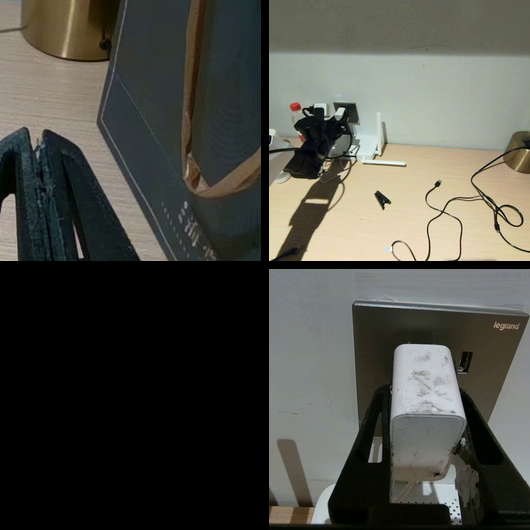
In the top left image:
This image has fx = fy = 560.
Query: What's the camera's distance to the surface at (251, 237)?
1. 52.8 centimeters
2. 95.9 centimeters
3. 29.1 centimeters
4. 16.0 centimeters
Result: 3. 29.1 centimeters
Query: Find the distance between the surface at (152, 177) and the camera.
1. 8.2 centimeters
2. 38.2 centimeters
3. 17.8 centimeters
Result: 2. 38.2 centimeters
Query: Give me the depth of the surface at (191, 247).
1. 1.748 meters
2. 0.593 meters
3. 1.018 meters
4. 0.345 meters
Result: 4. 0.345 meters
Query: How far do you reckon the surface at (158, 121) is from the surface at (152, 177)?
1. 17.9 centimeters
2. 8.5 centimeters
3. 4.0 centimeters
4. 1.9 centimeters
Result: 3. 4.0 centimeters
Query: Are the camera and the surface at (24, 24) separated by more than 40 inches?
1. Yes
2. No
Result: 2. No
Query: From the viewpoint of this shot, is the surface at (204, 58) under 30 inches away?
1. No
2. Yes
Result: 2. Yes
